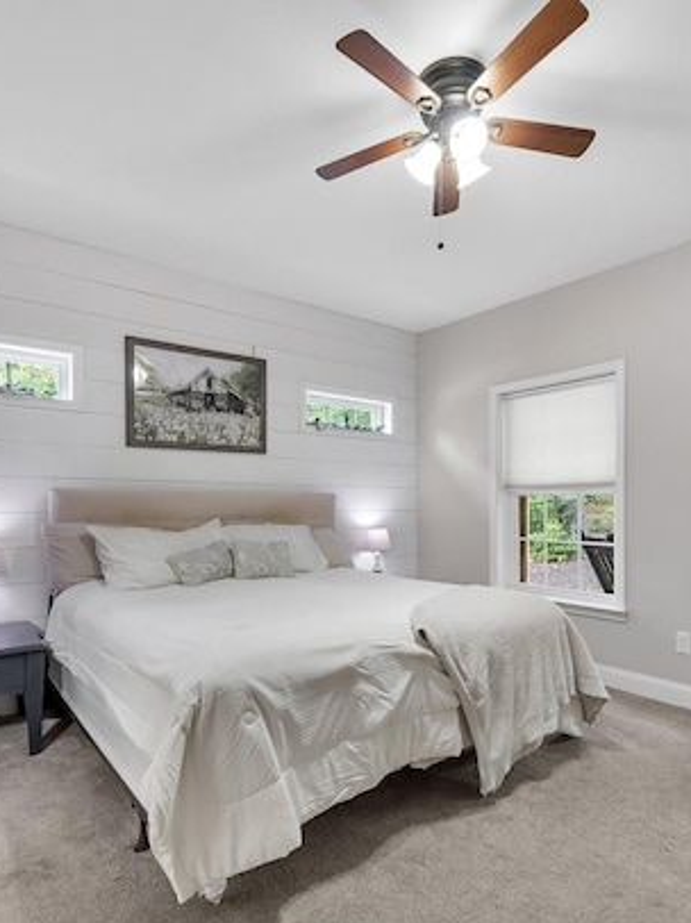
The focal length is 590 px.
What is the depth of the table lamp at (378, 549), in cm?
468.4
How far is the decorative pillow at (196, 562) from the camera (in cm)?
335.4
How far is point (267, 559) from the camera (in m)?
3.569
